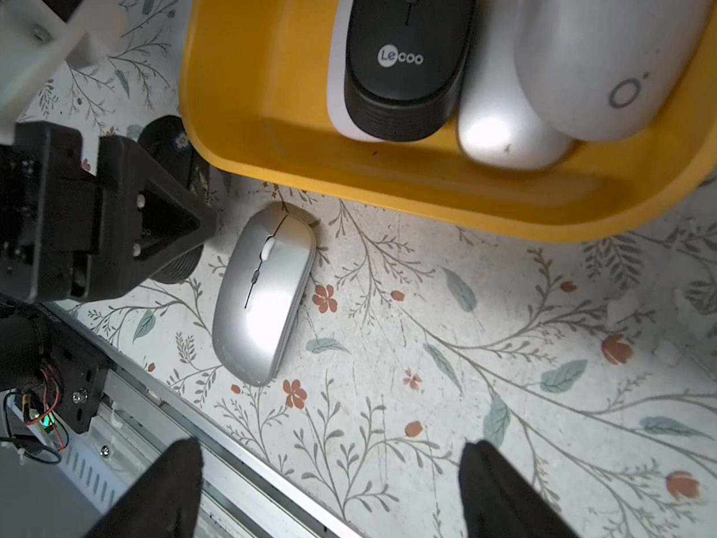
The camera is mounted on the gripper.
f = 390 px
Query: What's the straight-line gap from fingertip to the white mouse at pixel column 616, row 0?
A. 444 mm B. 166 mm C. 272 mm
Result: B. 166 mm
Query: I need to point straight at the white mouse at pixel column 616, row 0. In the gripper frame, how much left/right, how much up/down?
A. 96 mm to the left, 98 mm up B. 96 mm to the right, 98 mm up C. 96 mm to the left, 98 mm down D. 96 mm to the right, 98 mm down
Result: B. 96 mm to the right, 98 mm up
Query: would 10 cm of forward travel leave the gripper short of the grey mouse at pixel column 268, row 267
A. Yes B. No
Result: A. Yes
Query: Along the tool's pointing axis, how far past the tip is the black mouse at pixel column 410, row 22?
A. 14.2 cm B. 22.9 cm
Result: A. 14.2 cm
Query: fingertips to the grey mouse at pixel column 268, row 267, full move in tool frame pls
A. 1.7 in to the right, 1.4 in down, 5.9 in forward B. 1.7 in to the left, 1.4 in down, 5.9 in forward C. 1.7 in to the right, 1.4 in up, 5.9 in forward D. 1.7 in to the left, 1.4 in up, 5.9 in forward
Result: B. 1.7 in to the left, 1.4 in down, 5.9 in forward
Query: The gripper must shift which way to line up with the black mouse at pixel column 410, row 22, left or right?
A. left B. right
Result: B. right
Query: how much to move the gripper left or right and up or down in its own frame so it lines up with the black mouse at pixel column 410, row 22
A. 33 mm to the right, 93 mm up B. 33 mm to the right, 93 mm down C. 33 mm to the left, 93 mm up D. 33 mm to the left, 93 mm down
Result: A. 33 mm to the right, 93 mm up
